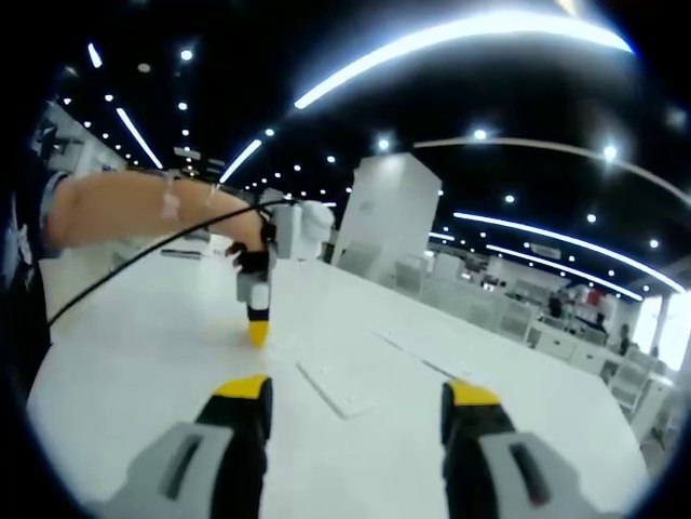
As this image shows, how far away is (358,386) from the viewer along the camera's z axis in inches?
10.43

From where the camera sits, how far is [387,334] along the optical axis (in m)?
0.500

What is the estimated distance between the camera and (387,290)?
3.926 ft

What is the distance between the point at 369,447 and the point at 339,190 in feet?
17.325

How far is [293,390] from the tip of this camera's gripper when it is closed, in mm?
138

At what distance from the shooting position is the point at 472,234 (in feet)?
16.568

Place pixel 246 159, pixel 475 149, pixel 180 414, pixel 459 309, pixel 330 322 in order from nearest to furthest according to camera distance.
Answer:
1. pixel 180 414
2. pixel 330 322
3. pixel 459 309
4. pixel 475 149
5. pixel 246 159

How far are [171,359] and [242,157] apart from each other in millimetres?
5346

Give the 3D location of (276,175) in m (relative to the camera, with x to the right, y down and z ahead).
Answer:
(-1.972, -2.582, 5.223)

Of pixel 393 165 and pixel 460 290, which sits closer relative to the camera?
pixel 460 290

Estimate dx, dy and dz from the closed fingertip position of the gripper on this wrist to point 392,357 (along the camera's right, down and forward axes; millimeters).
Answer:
(58, 90, 257)

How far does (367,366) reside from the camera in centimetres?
32.8

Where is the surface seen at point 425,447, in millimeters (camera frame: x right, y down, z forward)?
(72, 170, 170)

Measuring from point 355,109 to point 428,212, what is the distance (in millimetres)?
2006

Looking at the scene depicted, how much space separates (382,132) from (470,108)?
1.396 m

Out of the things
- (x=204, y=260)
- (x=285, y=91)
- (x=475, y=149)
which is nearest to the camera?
(x=204, y=260)

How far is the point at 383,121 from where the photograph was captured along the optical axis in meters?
2.580

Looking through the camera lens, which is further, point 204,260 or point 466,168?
point 466,168

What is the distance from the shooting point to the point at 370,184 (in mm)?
3432

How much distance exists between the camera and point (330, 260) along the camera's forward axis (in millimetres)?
3729

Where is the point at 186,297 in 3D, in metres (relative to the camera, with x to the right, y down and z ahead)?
(-0.311, 0.041, 0.338)

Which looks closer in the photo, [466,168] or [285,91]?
[285,91]

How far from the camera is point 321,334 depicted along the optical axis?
400 mm

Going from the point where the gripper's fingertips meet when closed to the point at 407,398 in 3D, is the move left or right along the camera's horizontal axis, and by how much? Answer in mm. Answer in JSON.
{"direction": "right", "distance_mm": 59}

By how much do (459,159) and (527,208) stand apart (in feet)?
6.308

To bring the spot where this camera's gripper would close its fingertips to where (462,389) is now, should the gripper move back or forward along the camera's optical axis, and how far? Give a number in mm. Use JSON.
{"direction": "back", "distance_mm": 38}

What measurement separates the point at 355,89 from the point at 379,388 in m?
2.922
